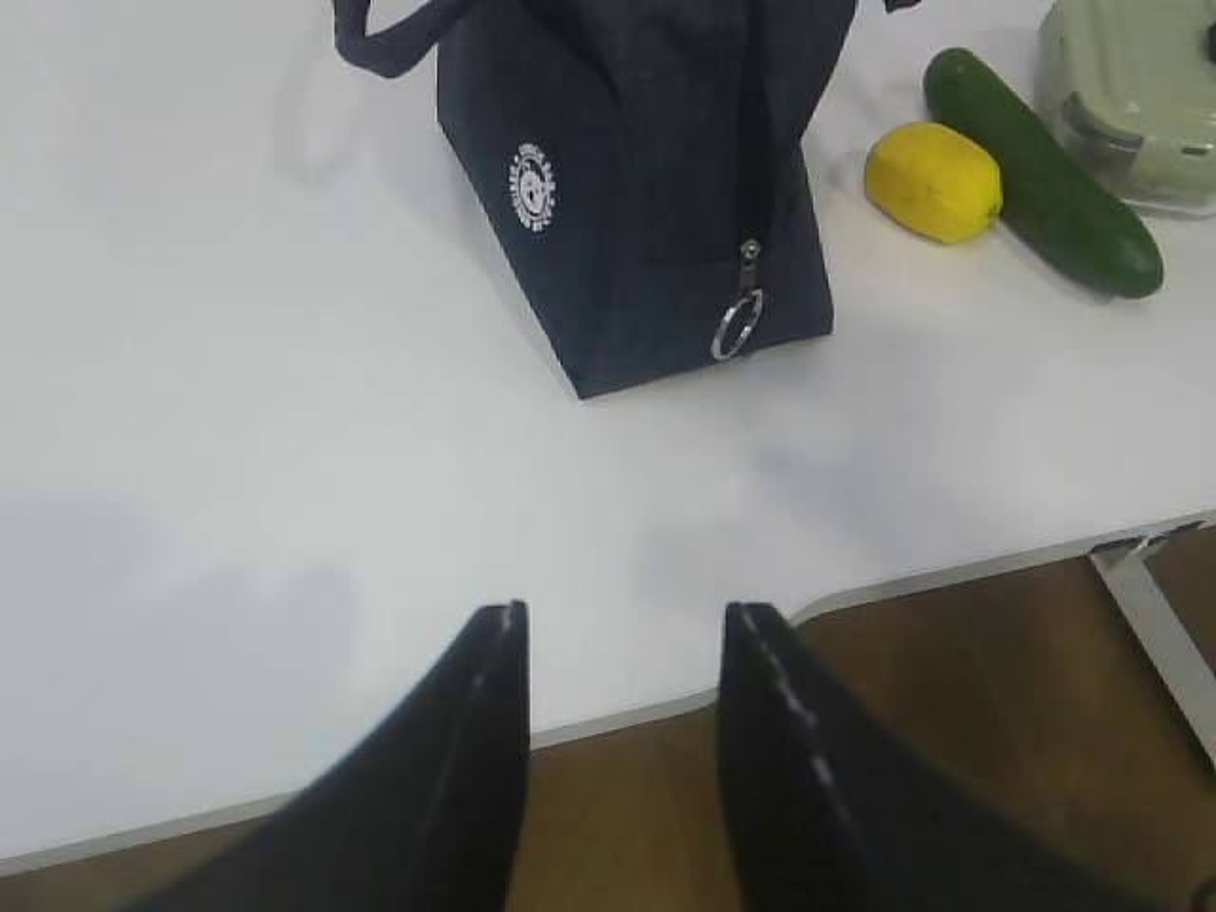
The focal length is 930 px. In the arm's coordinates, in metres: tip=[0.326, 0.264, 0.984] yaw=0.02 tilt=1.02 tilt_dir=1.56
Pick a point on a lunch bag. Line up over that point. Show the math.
Lunch bag: pixel (646, 171)
Going straight down, the gripper lands: below the picture
Offset right in the picture ≈ 0.013 m
Offset up in the picture ≈ 0.209 m
Picture right, in the arm's axes = (cos(yaw), sin(yaw)) = (cos(0.02), sin(0.02)) = (1.000, 0.020)
Picture up, in the arm's axes = (-sin(yaw), cos(yaw)) = (-0.020, 1.000)
Move = offset right · picture right + offset up · picture up = 0.013 · (1.000, 0.020) + 0.209 · (-0.020, 1.000) = (0.009, 0.209) m
Target = tip + move = (0.326, 0.264) + (0.009, 0.209) = (0.335, 0.473) m
Length of the move = √(0.009² + 0.209²) = 0.209 m
Lined up to begin with (within 0.02 m)? 0.209 ≥ 0.02, so no
